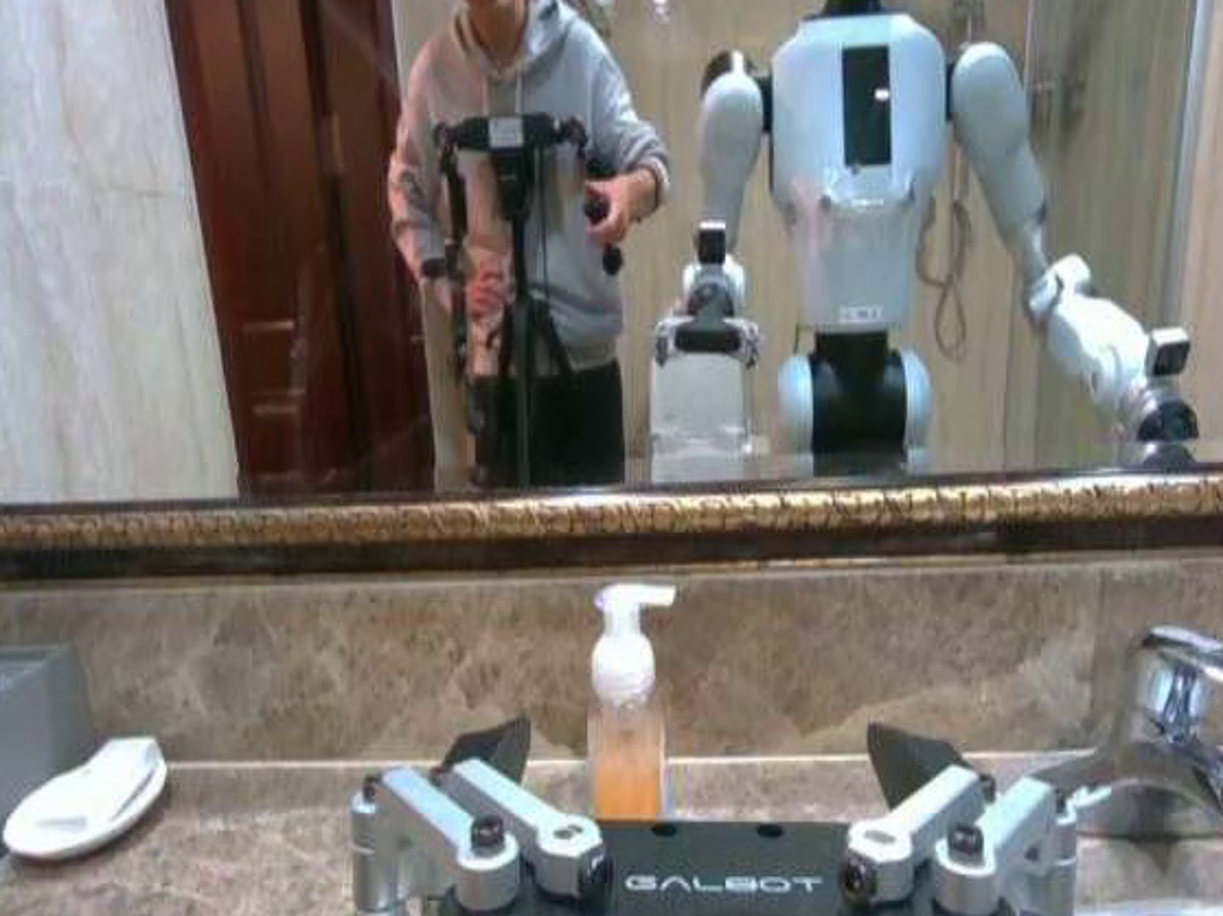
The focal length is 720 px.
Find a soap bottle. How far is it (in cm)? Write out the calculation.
Location: (623, 722)
Opposite edges: (593, 701), (661, 704)
Size in pixels = √((661 - 593)² + (704 - 701)²) = 68 px
Actual size ≈ 4.2 cm
Distance from the camera = focal length · actual size / size in pixels = 720 · 4.2 / 68 = 44.5 cm
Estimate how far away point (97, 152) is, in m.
0.91
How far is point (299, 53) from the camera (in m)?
1.65
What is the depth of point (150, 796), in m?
0.54
